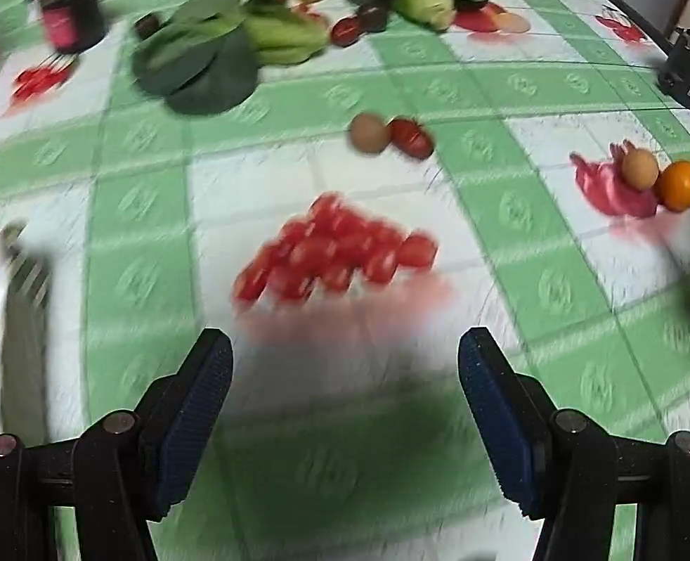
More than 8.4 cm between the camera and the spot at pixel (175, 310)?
Yes.
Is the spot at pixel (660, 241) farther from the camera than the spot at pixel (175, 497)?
Yes.
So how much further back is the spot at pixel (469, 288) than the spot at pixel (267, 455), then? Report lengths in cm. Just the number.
3.8
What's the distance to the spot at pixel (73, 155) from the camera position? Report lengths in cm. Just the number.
22.2
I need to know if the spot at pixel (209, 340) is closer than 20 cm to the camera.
Yes.
